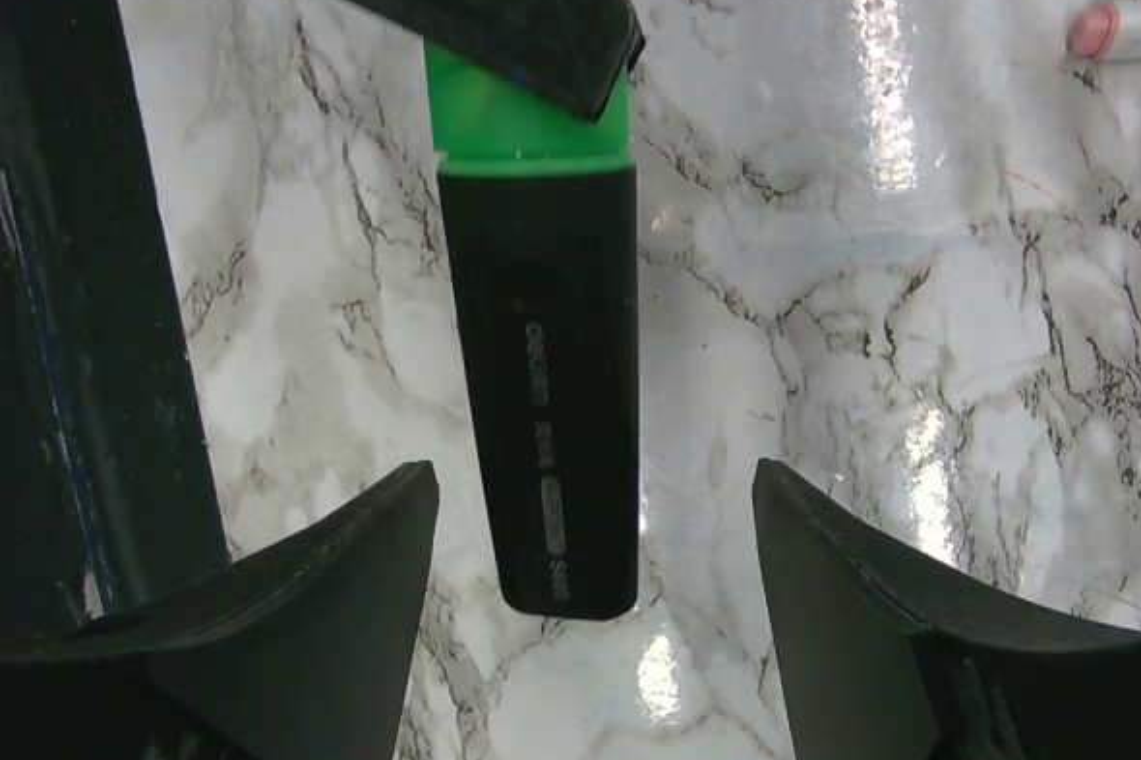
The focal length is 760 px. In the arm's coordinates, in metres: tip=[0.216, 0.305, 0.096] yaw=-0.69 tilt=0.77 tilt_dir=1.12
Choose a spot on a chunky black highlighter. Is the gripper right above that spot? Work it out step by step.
Chunky black highlighter: at (538, 395)
Spot straight below the gripper: (593, 479)
Error right in the picture ~ 0.004 m
Error up in the picture ~ 0.022 m
Picture right, in the arm's axes = (cos(yaw), sin(yaw)) = (cos(-0.69), sin(-0.69)) = (0.771, -0.637)
Picture up, in the arm's axes = (-sin(yaw), cos(yaw)) = (0.637, 0.771)
Move = error right * picture right + error up * picture up = 0.004 * (0.771, -0.637) + 0.022 * (0.637, 0.771) = (0.017, 0.014) m
New position = tip + move = (0.216, 0.305) + (0.017, 0.014) = (0.233, 0.319) m
Length of the move = sqrt(0.017**2 + 0.014**2) = 0.022 m
Lined up (within 0.02 m)? 0.022 >= 0.02, so no
